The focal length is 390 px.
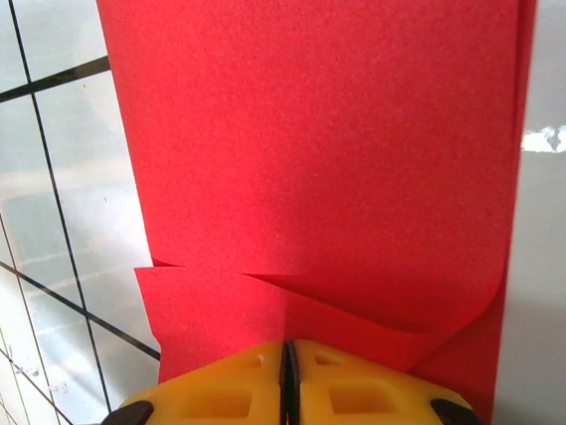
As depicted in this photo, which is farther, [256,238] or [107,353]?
[107,353]

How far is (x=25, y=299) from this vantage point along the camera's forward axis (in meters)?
0.25

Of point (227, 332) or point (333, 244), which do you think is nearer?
point (333, 244)

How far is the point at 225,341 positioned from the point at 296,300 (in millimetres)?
33

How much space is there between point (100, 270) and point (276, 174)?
0.352 ft

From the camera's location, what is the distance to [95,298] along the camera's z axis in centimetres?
16.7

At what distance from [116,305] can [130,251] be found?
3.3 cm

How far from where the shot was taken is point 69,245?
17.2 cm

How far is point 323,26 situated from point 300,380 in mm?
62

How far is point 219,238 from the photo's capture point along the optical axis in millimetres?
100

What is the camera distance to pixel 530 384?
60 millimetres

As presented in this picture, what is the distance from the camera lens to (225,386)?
0.07 meters

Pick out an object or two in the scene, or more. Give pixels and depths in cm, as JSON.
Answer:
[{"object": "sheet", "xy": [313, 120], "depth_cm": 7.3}]

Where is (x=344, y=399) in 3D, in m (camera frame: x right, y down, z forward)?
(0.011, 0.034, 0.070)

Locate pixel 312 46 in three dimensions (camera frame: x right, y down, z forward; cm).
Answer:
(0.5, -2.9, 6.9)

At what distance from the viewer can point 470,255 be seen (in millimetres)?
61

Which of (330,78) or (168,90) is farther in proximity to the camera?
(168,90)

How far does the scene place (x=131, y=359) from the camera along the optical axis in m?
0.16
